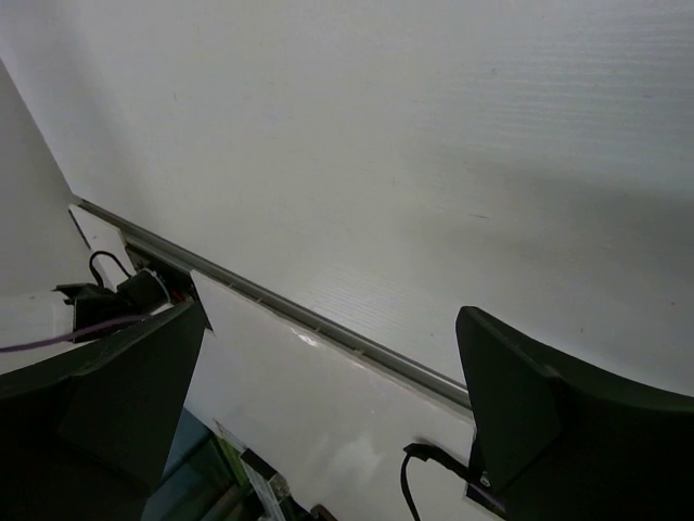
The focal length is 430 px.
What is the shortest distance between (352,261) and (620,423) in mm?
293

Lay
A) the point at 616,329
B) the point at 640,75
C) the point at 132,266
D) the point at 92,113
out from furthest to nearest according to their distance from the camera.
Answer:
the point at 132,266 → the point at 92,113 → the point at 616,329 → the point at 640,75

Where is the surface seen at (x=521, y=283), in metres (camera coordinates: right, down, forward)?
(0.106, 0.010, 0.258)

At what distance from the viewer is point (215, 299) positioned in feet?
1.89

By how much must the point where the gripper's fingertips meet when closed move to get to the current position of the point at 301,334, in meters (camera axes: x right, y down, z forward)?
(-0.044, 0.058, 0.320)

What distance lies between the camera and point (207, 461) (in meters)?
3.53

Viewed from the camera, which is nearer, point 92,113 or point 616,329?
point 616,329

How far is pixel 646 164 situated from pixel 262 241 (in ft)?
1.07

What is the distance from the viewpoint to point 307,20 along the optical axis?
0.26m

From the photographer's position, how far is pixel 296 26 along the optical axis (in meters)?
0.26

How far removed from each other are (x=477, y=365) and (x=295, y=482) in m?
0.83

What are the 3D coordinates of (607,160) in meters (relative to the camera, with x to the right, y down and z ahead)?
(0.119, -0.049, 0.193)

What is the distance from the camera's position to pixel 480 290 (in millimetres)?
280

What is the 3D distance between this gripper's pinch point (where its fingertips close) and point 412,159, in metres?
0.14

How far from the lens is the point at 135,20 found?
1.205 feet

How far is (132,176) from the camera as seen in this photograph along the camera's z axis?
55.2cm

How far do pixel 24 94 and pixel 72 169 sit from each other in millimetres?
125

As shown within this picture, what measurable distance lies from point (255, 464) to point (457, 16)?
3.062ft

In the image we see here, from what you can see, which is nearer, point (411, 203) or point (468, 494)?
point (411, 203)

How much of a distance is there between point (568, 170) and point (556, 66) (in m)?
0.05

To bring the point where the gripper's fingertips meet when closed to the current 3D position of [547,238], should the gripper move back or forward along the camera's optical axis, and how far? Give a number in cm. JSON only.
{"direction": "forward", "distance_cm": 8.1}

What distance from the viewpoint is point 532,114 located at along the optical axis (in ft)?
0.67

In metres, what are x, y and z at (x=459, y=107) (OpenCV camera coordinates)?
(0.059, -0.084, 0.224)

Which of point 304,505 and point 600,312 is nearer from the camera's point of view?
point 600,312

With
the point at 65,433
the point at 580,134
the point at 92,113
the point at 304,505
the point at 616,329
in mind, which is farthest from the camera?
the point at 304,505

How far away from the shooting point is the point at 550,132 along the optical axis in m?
0.20

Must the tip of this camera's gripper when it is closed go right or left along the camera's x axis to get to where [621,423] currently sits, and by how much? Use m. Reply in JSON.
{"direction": "right", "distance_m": 0.046}
